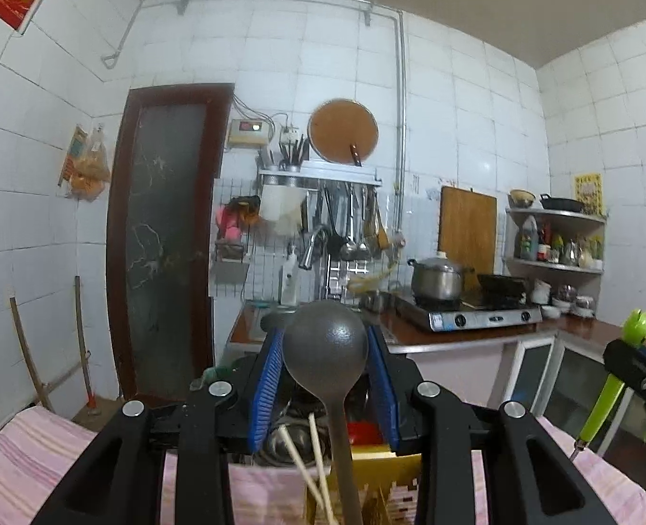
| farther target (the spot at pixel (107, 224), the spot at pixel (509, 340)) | spot at pixel (107, 224) |
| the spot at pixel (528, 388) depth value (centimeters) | 112.1 |
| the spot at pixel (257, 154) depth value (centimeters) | 136.8 |
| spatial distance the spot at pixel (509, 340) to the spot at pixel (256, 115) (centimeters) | 160.8 |
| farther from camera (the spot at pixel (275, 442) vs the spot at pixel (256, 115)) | spot at pixel (256, 115) |
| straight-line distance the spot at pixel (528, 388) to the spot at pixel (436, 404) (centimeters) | 157.8 |
